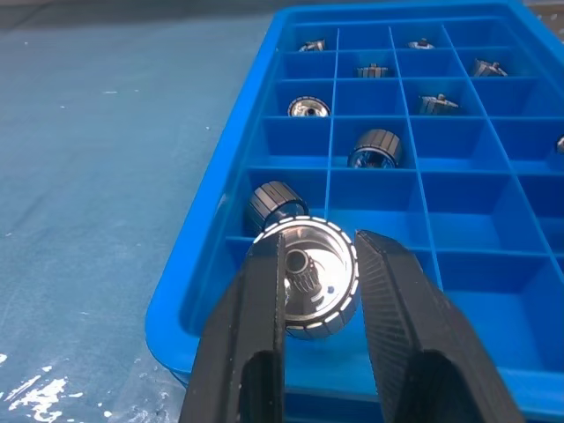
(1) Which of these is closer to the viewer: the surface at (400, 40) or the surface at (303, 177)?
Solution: The surface at (303, 177)
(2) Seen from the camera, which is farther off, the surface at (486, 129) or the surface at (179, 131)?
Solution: The surface at (179, 131)
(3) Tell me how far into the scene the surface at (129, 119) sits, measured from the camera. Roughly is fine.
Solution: 345 millimetres
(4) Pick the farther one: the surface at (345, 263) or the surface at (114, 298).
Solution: The surface at (114, 298)
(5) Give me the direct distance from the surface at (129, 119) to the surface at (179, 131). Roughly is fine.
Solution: 65 millimetres
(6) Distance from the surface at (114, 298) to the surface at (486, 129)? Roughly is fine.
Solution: 255 millimetres
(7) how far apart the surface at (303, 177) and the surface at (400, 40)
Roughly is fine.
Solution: 223 millimetres
